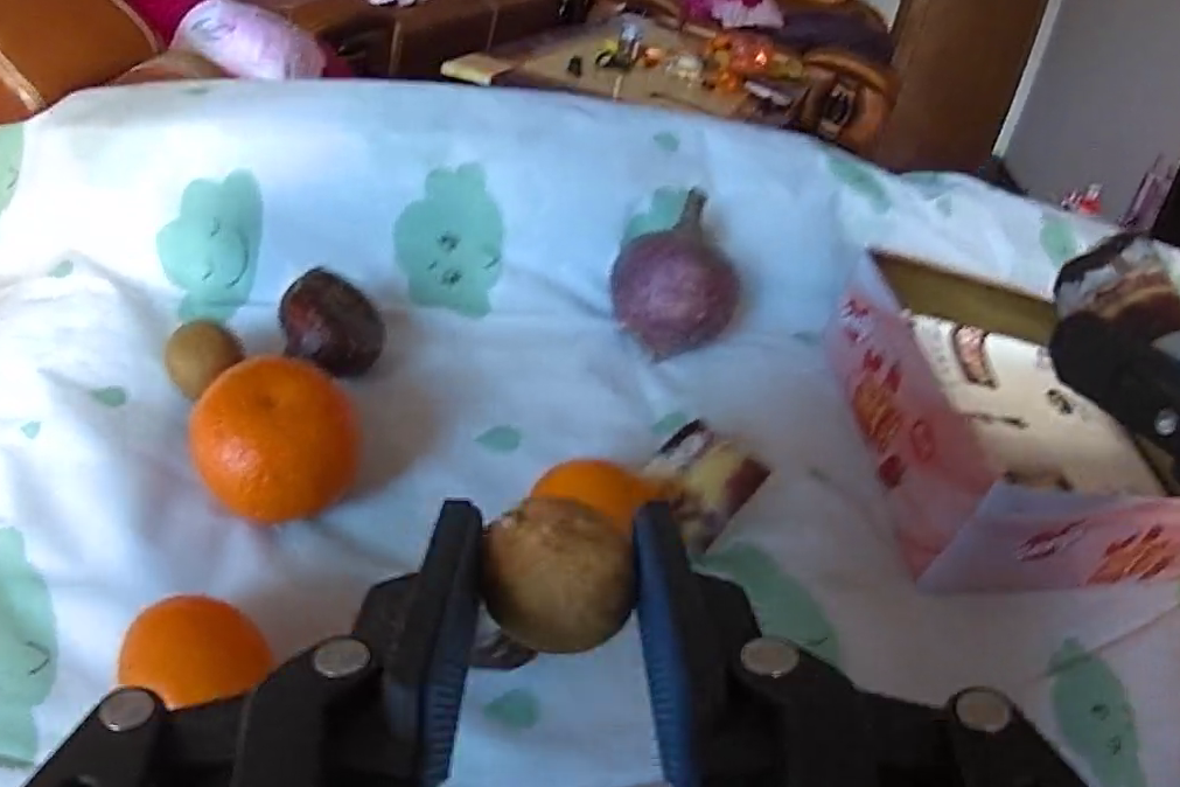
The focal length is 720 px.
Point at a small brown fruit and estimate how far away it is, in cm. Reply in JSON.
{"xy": [332, 321], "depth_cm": 22.1}
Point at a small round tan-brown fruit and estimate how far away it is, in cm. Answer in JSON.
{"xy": [559, 564], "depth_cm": 10.9}
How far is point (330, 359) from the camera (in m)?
0.220
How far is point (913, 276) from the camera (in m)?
0.305
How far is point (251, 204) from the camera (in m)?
0.256
